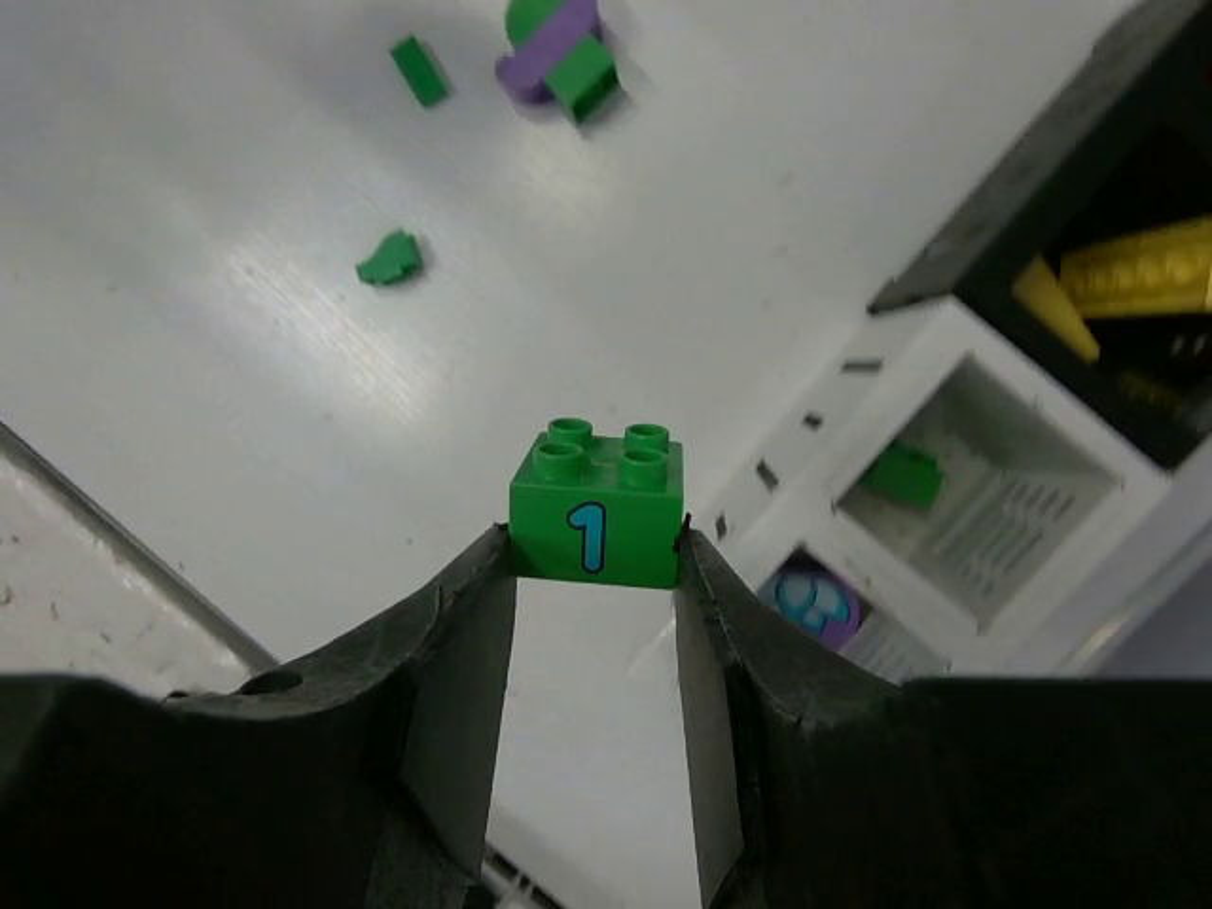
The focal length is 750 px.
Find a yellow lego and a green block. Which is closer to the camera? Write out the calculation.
Yellow lego: pixel (1156, 273), depth ≈ 29.6 cm
Green block: pixel (595, 500), depth ≈ 13.4 cm
Depths: 13.4 < 29.6
Answer: green block
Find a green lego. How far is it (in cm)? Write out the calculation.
Pixel: (902, 474)
Edge pixels: (893, 499), (915, 448)
Size in pixels = √((915 - 893)² + (499 - 448)²) = 56 px
Real size ≈ 2.7 cm
Depth = focal length · real size / size in pixels = 750 · 2.7 / 56 = 36.2 cm
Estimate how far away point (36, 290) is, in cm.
42.6
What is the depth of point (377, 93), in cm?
39.8
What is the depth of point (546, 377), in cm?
41.0
